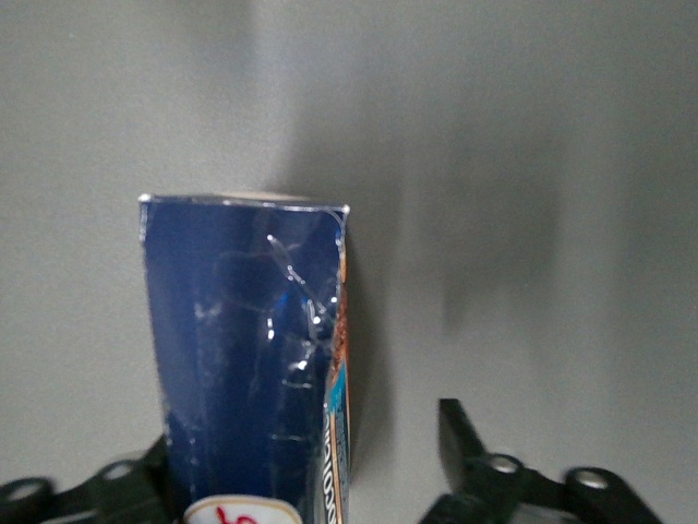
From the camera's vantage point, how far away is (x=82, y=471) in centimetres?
22.6

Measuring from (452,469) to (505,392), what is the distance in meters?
0.119

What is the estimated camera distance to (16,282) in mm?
210

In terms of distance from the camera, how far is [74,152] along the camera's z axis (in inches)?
7.77

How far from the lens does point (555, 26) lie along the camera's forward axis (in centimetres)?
17.8

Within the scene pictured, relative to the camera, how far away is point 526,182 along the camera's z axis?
0.619 feet

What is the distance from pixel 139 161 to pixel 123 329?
0.083 m

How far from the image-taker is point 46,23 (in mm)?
188

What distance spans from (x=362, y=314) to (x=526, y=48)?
13.7 centimetres

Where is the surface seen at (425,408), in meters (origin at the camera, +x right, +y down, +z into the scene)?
(0.037, 0.070, 0.210)

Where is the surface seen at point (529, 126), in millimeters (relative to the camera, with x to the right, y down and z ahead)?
(77, -62, 184)

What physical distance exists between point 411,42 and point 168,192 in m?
0.129

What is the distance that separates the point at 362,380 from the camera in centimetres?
21.0

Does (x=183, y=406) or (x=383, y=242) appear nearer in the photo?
(x=183, y=406)

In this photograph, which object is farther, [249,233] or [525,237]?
[525,237]

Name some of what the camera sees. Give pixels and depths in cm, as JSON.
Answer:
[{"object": "box", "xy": [244, 360], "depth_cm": 9.9}]

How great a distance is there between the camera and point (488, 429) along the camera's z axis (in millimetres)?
211

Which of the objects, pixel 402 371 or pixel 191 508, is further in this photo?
pixel 402 371
